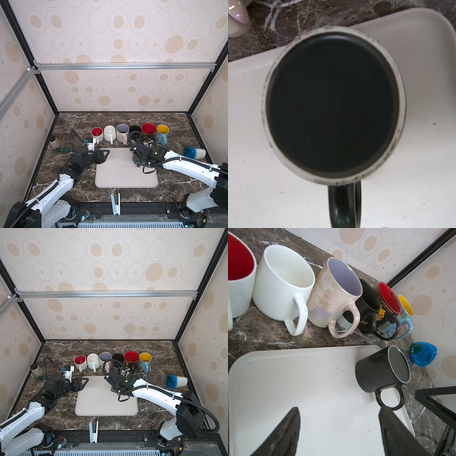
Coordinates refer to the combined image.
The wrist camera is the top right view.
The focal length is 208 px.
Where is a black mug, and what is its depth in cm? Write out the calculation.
Position in the image: (333, 103)
Opposite edges: (263, 96), (391, 152)
Apparent size = sqrt((391 - 263)**2 + (152 - 96)**2) = 140 px
Real size ~ 7.6 cm
Distance from the camera = focal length * real size / apparent size = 208 * 7.6 / 140 = 11.3 cm
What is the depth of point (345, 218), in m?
0.122
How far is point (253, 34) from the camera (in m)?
0.229
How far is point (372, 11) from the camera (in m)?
0.206
